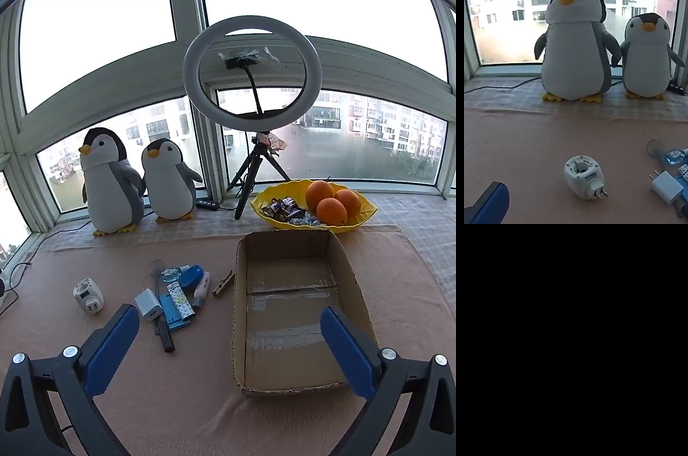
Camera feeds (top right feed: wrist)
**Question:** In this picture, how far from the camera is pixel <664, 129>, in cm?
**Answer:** 44.7 cm.

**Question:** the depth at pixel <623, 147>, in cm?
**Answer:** 41.8 cm.

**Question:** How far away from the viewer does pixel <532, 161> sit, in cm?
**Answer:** 40.5 cm.

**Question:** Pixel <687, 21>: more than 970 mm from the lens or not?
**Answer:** Nope.

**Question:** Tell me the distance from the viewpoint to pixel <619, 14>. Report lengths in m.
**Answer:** 0.542 m.

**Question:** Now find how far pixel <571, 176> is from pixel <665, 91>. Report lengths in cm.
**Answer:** 38.6 cm.

